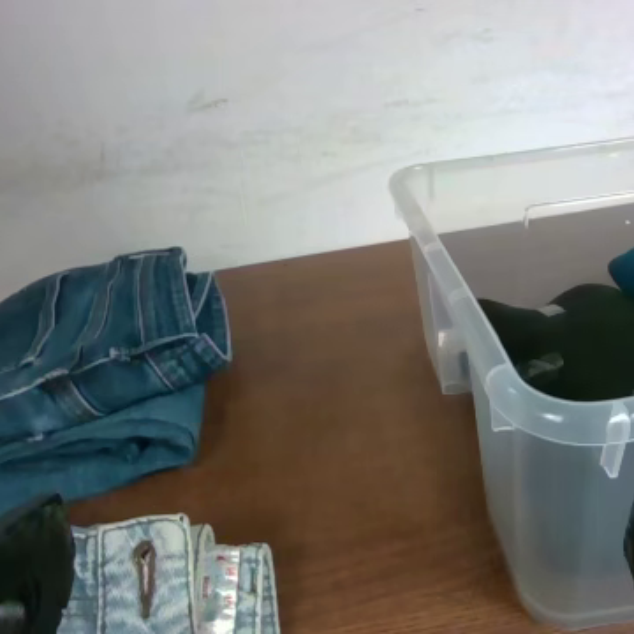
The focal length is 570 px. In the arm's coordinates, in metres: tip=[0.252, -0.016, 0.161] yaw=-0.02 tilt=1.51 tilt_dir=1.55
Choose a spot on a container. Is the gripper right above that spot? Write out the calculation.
Container: pixel (617, 423)
Going straight down, the gripper lands: below the image
Gap right in the image ≈ 0.074 m
Gap up in the image ≈ 0.061 m
Image right, in the arm's axes = (cos(yaw), sin(yaw)) = (cos(-0.02), sin(-0.02)) = (1.000, -0.020)
Image up, in the arm's axes = (-sin(yaw), cos(yaw)) = (0.020, 1.000)
Move = gap right × image right + gap up × image up = 0.074 × (1.000, -0.020) + 0.061 × (0.020, 1.000) = (0.075, 0.060) m
New position = tip + move = (0.252, -0.016) + (0.075, 0.060) = (0.327, 0.044) m
Distance to move = √(0.075² + 0.060²) = 0.096 m
Lined up (within 0.02 m)? 0.096 ≥ 0.02, so no
